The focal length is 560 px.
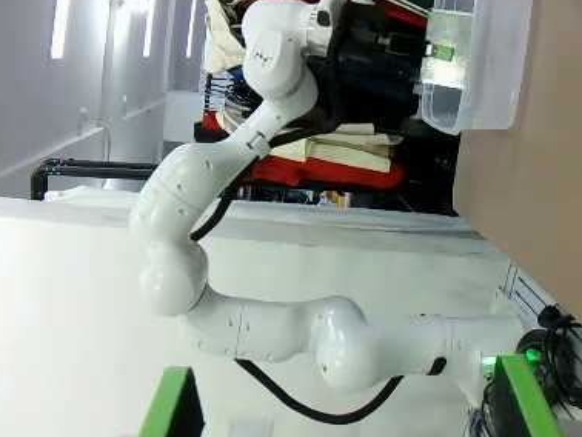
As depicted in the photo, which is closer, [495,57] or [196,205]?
[495,57]

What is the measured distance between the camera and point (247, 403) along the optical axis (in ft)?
7.362

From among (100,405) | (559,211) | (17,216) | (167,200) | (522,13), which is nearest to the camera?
(559,211)

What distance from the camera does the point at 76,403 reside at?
224.9 cm

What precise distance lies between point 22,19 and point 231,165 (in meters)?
2.340

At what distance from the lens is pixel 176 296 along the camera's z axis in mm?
916

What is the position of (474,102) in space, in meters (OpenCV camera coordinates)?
(0.265, -0.169, 0.762)

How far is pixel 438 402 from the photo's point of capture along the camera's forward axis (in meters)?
2.258

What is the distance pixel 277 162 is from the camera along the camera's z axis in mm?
2156

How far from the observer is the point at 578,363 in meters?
0.805

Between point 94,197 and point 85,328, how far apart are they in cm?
58.6

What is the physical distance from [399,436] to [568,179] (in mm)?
1960

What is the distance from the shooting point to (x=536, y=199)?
2.362 feet

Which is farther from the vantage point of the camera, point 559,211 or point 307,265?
point 307,265

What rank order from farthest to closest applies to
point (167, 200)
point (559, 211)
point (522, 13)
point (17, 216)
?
point (17, 216) → point (167, 200) → point (522, 13) → point (559, 211)

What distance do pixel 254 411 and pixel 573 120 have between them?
6.390 ft

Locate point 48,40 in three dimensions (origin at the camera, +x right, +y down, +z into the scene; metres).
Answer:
(-1.477, -1.059, 3.023)

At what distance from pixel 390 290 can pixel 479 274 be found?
0.369 meters

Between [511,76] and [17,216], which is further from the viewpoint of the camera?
[17,216]

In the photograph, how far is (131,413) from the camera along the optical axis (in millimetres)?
2258

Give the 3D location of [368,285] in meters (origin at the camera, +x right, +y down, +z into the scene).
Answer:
(0.295, 0.257, 2.099)

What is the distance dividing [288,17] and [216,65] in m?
1.281

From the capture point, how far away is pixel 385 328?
97.4 centimetres
